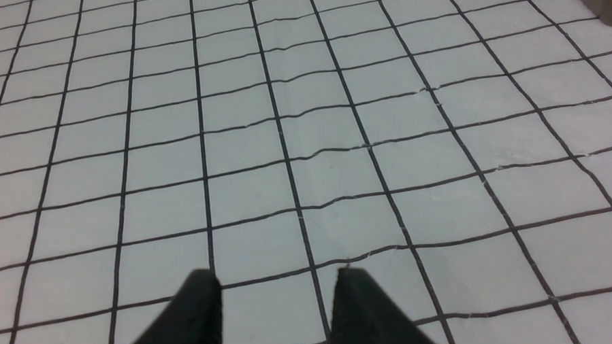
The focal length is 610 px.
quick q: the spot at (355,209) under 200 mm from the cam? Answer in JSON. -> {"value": false}
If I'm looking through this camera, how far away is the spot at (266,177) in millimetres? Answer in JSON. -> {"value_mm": 343}
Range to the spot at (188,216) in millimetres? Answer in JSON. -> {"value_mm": 326}
